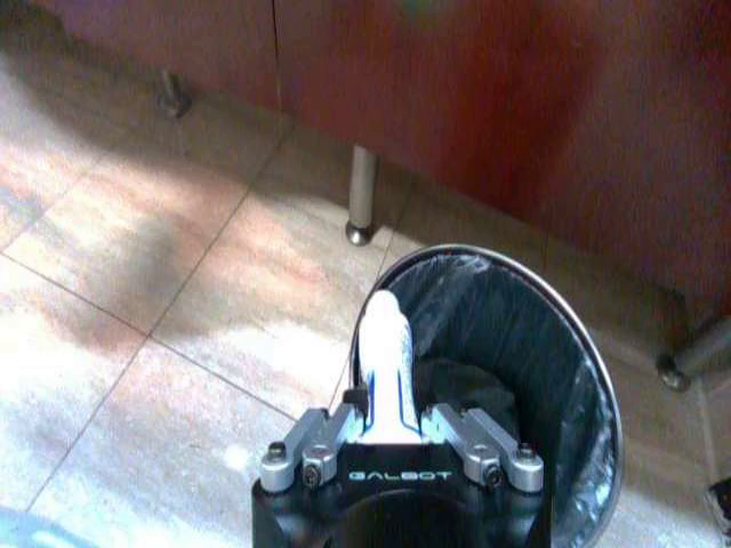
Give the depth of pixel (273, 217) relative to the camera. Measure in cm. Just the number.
74.9
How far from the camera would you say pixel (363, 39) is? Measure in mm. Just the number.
475
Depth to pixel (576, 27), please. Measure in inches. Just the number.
15.1
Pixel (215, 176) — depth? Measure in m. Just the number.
0.783
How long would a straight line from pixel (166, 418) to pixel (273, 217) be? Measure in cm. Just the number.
33.8
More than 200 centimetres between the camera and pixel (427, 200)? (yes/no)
No.
